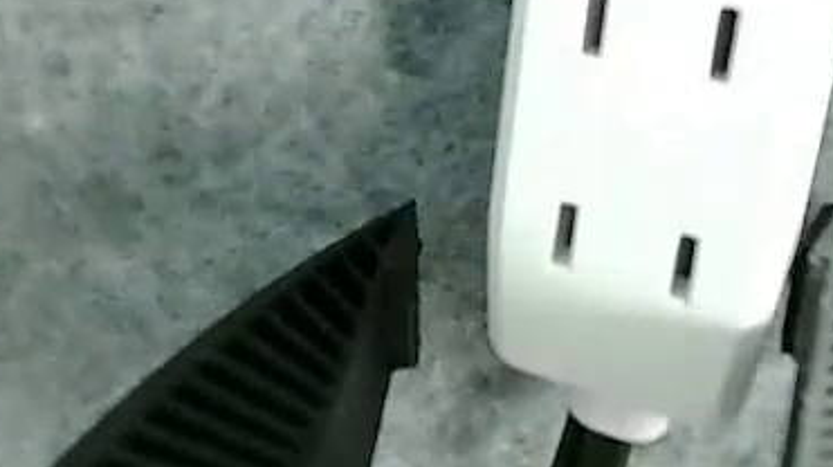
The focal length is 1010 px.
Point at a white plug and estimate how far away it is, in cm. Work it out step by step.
Location: (676, 37)
Edges: (498, 151), (806, 199)
Span in pixels = √((806 - 498)² + (199 - 151)²) = 312 px
Real span ≈ 2.9 cm
Distance = focal length · real span / span in pixels = 1010 · 2.9 / 312 = 9.4 cm
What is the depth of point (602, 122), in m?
0.096
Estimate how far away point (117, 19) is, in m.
0.118
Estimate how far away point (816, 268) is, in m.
0.108
